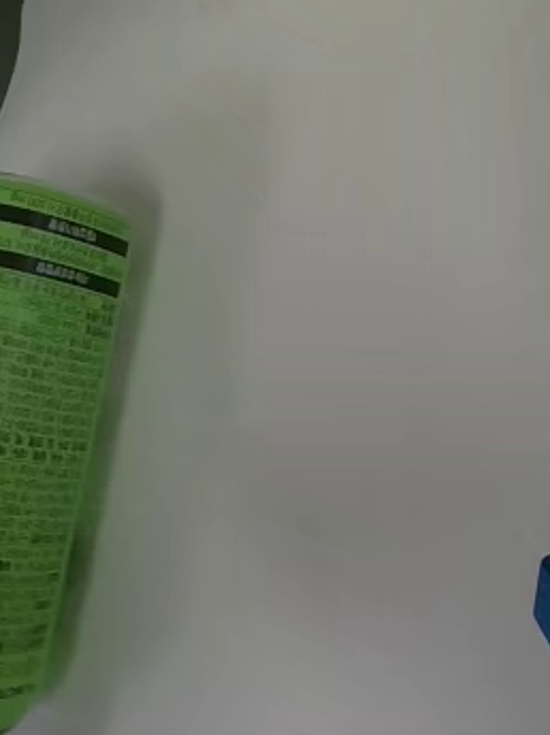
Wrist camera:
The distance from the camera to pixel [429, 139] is 23.4 centimetres.
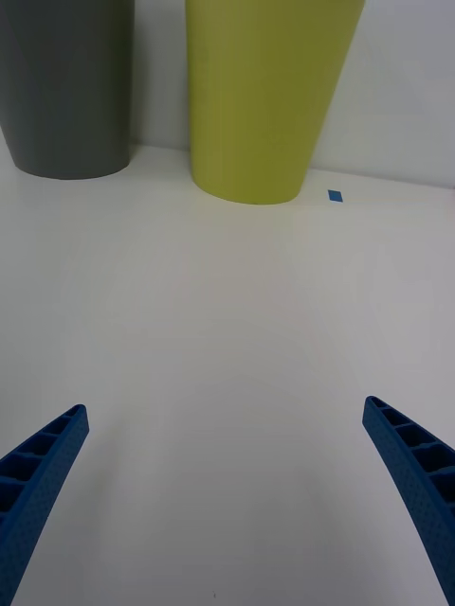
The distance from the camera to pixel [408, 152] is 58.2 centimetres.
